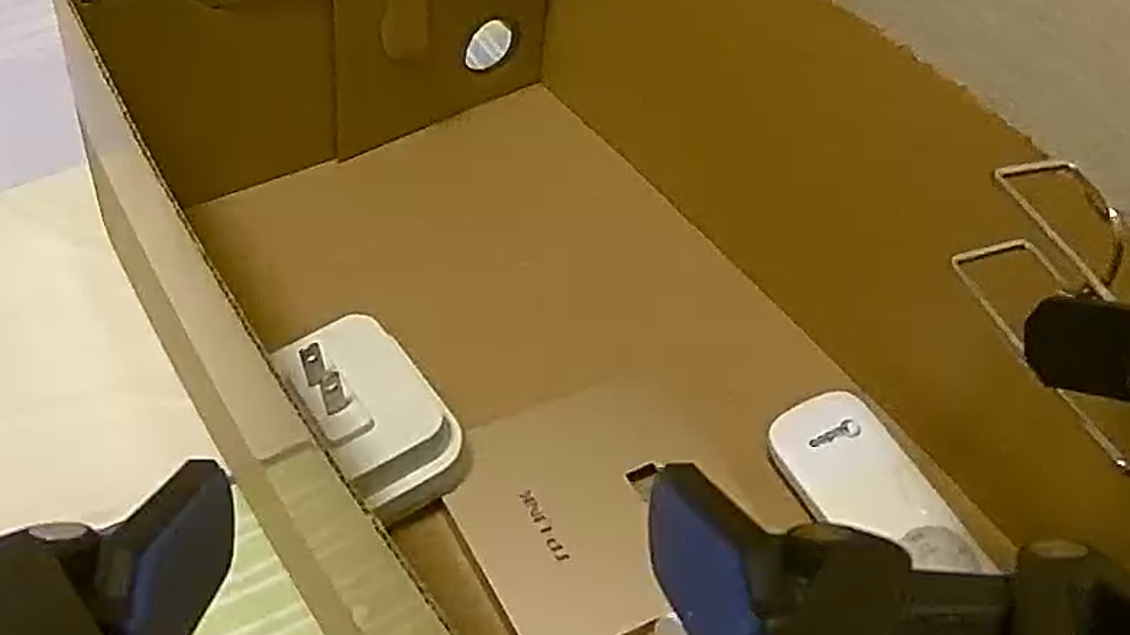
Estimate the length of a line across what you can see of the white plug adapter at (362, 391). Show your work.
Real span ≈ 6.4 cm
Edges: (321, 329), (435, 499)
Apparent span = √((435 − 321)² + (499 − 329)²) = 205 px
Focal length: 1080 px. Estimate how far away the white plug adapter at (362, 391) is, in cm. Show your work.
Depth = focal length × real span / apparent span = 1080 × 6.4 / 205 = 33.7 cm
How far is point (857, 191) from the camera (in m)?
0.337
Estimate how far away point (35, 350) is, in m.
0.367
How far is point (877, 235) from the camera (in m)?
0.336
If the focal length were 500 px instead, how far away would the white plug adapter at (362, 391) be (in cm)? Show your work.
Depth = focal length × real span / apparent span = 500 × 6.4 / 205 = 15.6 cm
